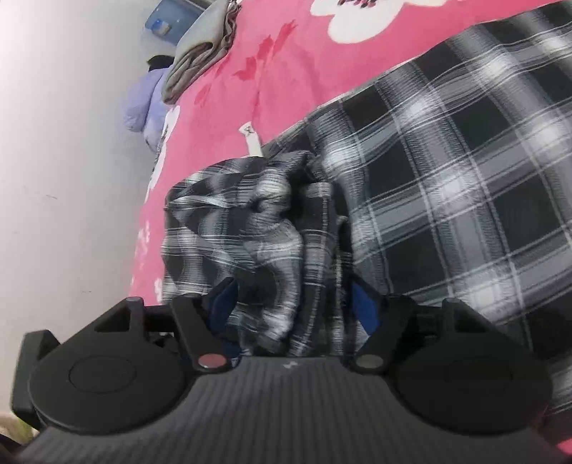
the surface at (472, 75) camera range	11 cm.
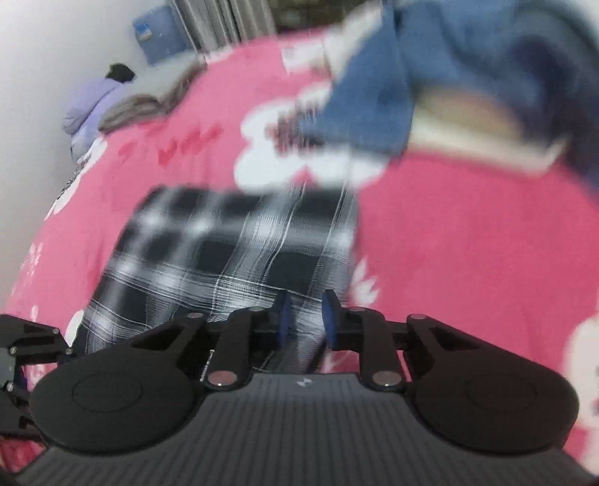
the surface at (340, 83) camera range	33 cm.
